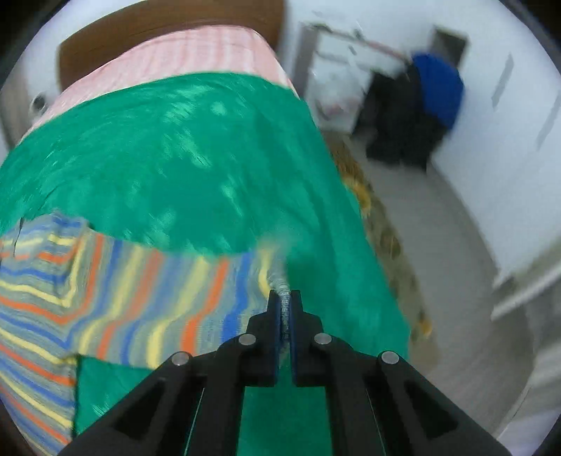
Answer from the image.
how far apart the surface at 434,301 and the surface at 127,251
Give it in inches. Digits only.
47.0

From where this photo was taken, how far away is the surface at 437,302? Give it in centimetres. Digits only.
87.1

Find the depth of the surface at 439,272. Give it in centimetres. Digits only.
97.9

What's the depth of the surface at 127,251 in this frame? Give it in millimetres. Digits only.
199

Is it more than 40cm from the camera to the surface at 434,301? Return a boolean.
True

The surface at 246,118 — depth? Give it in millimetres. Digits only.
425

